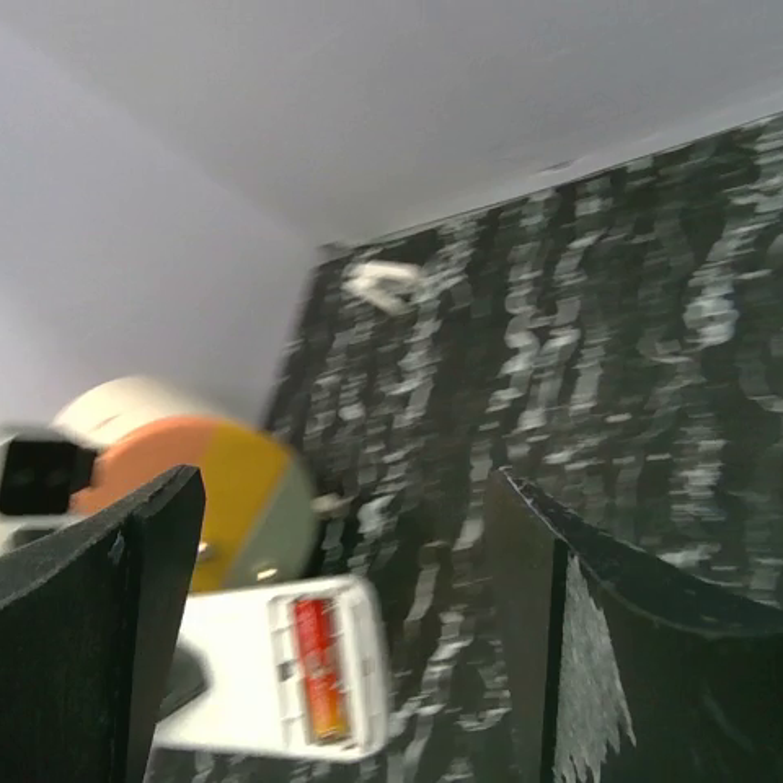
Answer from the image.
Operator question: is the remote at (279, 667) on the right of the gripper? No.
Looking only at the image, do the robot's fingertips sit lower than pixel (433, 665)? No.
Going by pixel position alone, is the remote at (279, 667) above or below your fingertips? Below.
